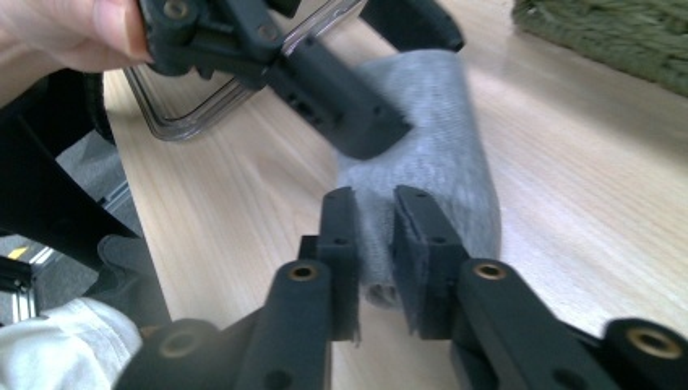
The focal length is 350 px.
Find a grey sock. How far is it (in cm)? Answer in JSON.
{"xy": [435, 161], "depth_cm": 8.9}
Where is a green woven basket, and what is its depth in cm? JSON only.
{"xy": [628, 33], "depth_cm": 12.1}
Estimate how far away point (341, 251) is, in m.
0.067
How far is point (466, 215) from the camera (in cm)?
8.7
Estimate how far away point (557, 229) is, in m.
0.115
